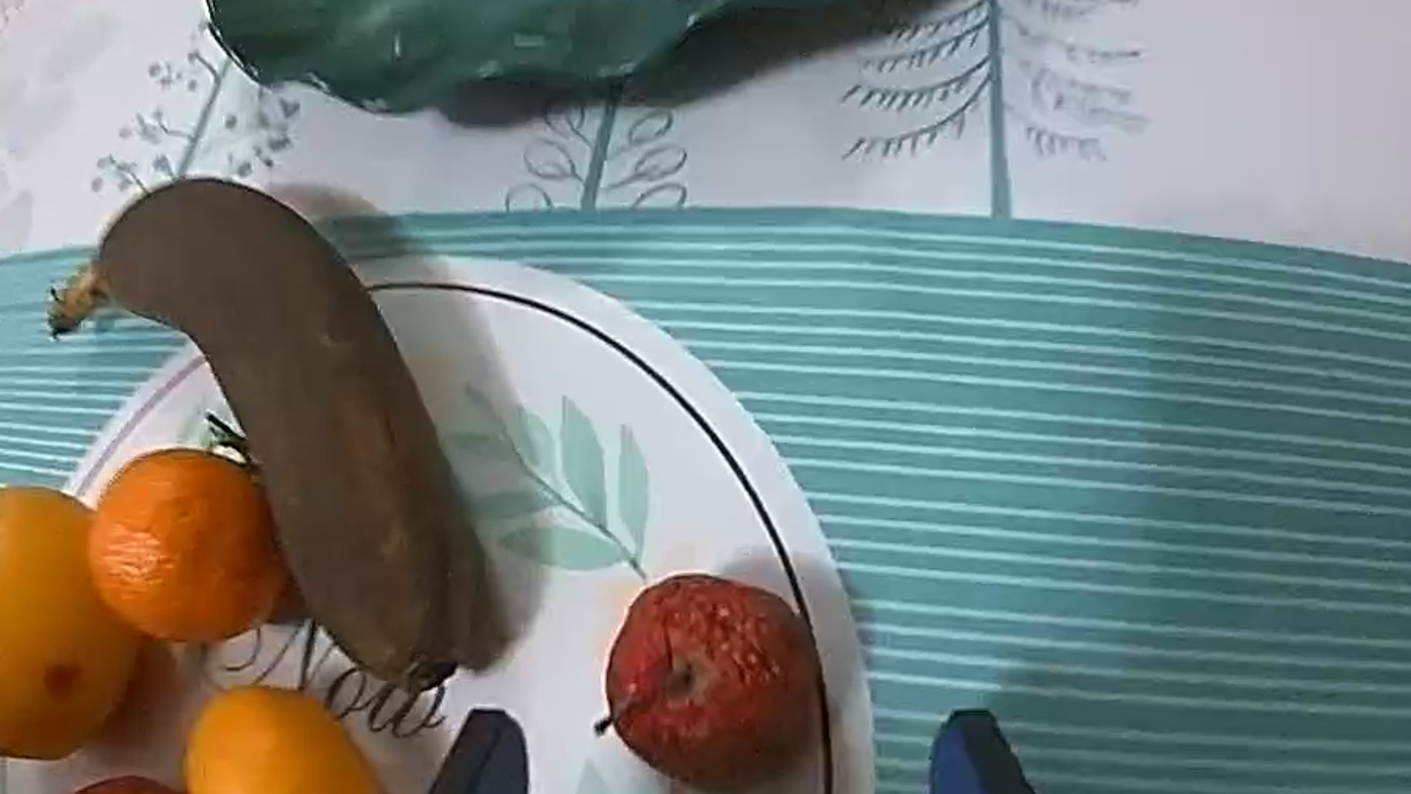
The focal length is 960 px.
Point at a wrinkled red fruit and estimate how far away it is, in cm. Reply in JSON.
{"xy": [710, 686], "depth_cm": 12.5}
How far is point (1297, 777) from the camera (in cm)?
12.5
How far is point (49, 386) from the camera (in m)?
0.21
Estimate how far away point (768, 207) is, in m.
0.18
